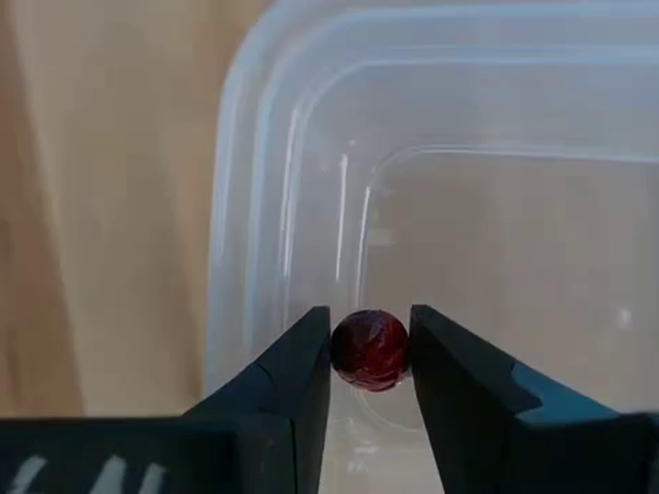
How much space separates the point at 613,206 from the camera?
0.369ft

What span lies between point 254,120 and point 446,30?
0.182 feet

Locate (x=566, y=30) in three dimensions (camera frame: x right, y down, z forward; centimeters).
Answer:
(5.9, -5.4, 11.0)

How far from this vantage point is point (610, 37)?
0.109 metres

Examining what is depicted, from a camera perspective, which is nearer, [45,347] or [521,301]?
[521,301]

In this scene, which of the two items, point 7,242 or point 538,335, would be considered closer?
point 538,335

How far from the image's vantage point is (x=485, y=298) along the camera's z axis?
119 mm

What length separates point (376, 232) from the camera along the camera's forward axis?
12.2 centimetres

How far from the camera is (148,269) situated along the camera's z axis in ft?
0.434

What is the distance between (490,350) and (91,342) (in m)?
0.119

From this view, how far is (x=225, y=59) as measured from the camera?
0.123 metres

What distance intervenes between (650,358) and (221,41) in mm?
142

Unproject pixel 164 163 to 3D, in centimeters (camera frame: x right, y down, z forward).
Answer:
(-4.8, -2.4, 12.8)

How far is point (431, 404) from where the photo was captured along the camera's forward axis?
86 millimetres

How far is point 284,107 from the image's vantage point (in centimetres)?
12.2

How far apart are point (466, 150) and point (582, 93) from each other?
0.102 ft

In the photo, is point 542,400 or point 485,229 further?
point 485,229

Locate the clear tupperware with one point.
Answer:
(503,206)
